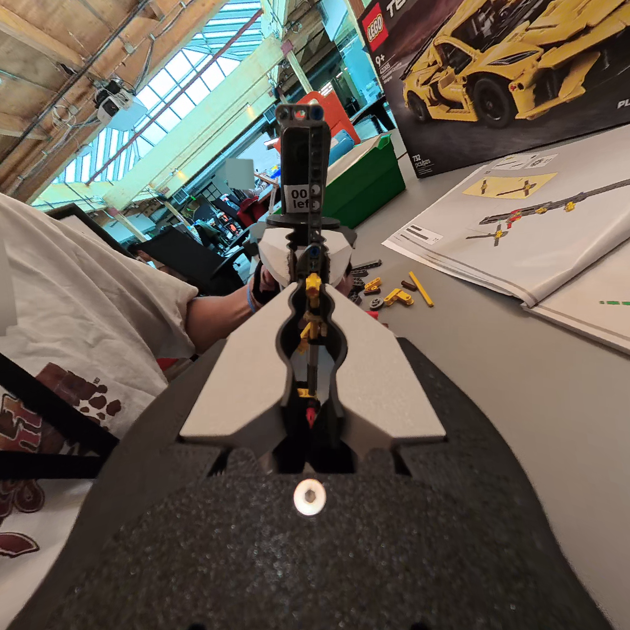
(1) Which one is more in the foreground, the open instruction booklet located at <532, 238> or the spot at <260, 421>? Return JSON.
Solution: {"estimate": "spot at <260, 421>"}
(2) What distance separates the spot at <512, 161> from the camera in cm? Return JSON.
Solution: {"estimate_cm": 36.1}
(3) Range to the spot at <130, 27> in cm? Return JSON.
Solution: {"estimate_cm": 352.2}
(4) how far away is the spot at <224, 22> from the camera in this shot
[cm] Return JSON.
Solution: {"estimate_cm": 487.7}
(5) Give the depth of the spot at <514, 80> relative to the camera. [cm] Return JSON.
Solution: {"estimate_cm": 31.6}
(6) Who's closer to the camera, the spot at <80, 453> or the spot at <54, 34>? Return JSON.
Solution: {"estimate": "spot at <80, 453>"}
